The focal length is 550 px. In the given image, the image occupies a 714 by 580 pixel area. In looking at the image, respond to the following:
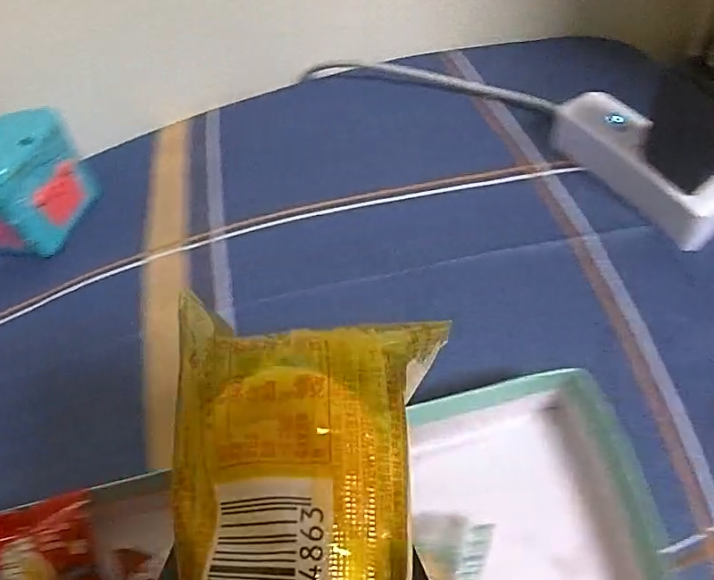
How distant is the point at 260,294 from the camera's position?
0.28 metres

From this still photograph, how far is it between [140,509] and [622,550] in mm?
203

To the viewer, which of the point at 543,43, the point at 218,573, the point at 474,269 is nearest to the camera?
the point at 218,573

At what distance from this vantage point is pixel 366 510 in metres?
0.09

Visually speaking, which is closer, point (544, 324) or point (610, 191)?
point (544, 324)

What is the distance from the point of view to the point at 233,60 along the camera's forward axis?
0.40m

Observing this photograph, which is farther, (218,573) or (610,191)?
(610,191)

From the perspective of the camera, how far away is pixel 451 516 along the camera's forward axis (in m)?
0.20

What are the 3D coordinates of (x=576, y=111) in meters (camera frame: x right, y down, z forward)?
(0.140, -0.119, 0.319)

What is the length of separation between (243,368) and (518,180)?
266 millimetres

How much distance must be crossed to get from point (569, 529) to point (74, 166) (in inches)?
14.52

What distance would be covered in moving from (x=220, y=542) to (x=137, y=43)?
0.40 meters

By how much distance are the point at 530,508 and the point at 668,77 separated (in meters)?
0.22

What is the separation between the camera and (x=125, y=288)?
0.30m

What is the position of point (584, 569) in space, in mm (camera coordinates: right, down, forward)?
(94, 104, 183)

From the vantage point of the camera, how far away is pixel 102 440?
24.5 centimetres

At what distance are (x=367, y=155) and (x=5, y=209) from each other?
23.5 centimetres

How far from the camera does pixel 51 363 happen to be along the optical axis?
0.917ft

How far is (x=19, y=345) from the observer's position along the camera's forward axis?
29.3 centimetres

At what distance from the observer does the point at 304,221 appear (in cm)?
31.6

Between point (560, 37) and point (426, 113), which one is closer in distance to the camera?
point (426, 113)

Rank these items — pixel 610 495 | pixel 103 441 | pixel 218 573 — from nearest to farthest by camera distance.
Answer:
1. pixel 218 573
2. pixel 610 495
3. pixel 103 441

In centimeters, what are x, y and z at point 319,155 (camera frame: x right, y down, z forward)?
(-2.2, -8.9, 35.4)
